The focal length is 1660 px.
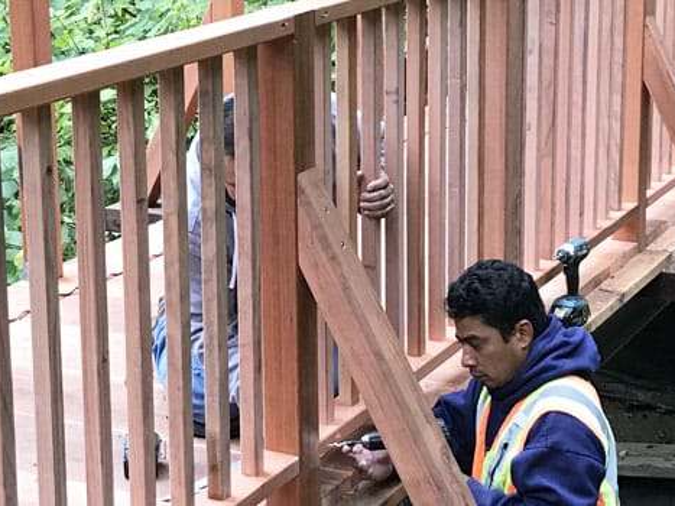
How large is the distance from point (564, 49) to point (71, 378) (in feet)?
5.43

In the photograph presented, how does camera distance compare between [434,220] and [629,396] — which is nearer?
[434,220]

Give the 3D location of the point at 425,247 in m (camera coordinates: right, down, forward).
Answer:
(0.23, -0.01, 4.35)

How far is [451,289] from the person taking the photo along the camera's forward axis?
12.3 ft

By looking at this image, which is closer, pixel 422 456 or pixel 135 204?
pixel 135 204

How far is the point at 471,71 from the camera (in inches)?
163

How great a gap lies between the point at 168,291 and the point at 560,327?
1.09m

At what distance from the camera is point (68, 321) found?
497cm

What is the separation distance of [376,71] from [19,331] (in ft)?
5.60

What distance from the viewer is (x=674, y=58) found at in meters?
5.86

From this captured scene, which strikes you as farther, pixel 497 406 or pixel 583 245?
pixel 583 245

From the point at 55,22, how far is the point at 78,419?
532 cm

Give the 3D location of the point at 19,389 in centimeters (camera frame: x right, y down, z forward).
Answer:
(-84, 36, 435)

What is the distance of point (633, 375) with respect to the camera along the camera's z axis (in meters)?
9.95

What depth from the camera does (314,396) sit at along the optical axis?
3561 mm

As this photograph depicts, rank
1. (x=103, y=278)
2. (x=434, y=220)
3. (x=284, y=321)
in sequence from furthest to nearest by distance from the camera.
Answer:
1. (x=434, y=220)
2. (x=284, y=321)
3. (x=103, y=278)

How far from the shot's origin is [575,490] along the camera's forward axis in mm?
3462

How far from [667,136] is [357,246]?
2433 mm

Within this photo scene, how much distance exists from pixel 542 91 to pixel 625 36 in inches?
29.6

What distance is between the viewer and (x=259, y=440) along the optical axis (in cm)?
341

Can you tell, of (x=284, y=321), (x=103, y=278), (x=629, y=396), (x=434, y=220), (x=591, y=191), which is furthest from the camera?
(x=629, y=396)

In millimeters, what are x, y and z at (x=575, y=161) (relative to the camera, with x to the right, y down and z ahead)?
(715, -276, 5024)

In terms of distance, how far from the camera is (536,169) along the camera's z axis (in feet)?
15.5
